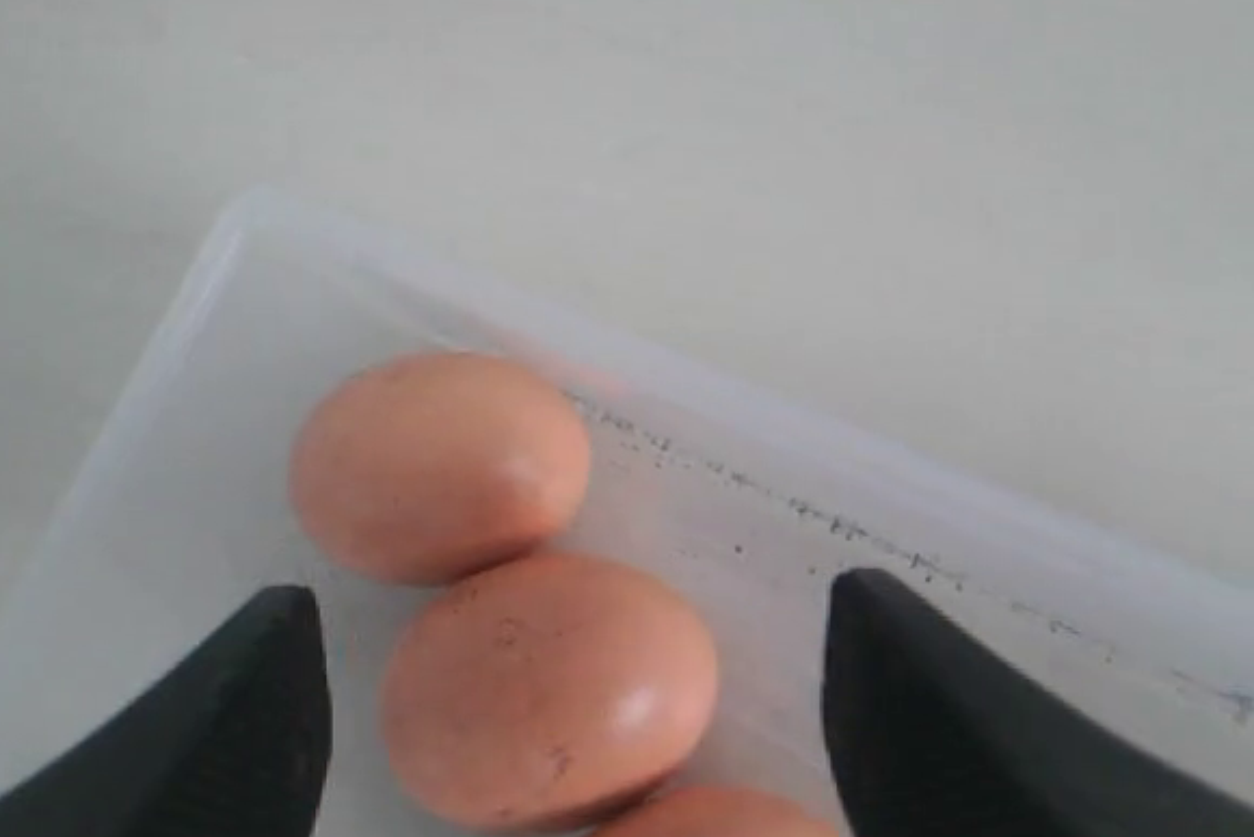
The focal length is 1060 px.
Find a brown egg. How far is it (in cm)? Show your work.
Position in the image: (550, 688)
Opposite edges: (394, 768), (698, 617)
Apparent span = √((698 - 394)² + (768 - 617)²) = 339 px
Physical span ≈ 5.5 cm
Depth = focal length · physical span / apparent span = 1060 · 5.5 / 339 = 17.2 cm
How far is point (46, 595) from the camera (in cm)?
25.6
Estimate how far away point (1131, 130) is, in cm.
19.5
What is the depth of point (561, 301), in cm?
22.8
